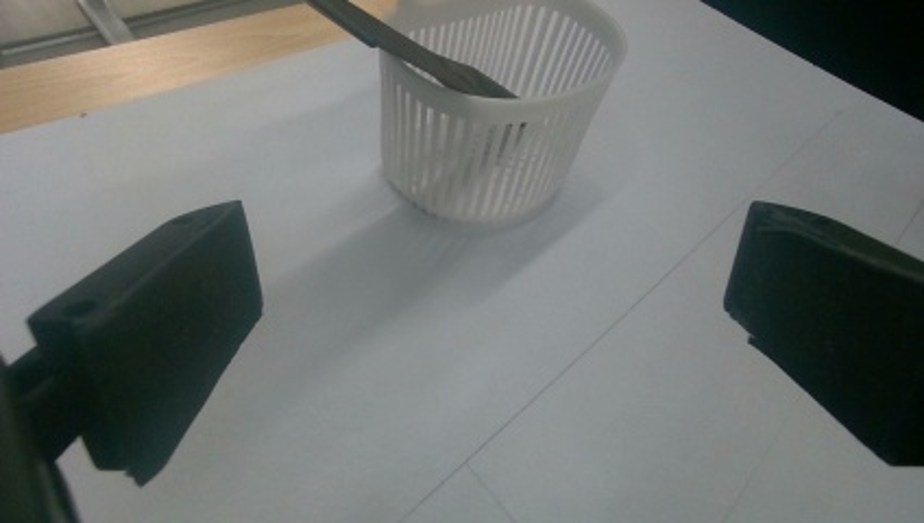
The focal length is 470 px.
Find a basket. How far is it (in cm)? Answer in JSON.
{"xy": [480, 153], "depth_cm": 22.9}
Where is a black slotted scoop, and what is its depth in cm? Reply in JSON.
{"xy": [351, 22], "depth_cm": 14.2}
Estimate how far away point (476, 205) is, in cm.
26.3
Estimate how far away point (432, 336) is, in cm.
23.7
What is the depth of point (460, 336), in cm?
23.9
